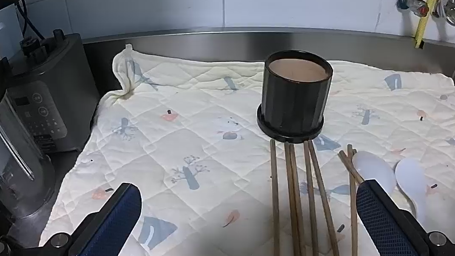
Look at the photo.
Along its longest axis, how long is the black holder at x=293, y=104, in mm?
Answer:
Best guess, 152mm.
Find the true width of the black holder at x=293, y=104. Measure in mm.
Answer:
96mm wide.
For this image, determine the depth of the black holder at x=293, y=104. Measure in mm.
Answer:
Looks like 366mm.
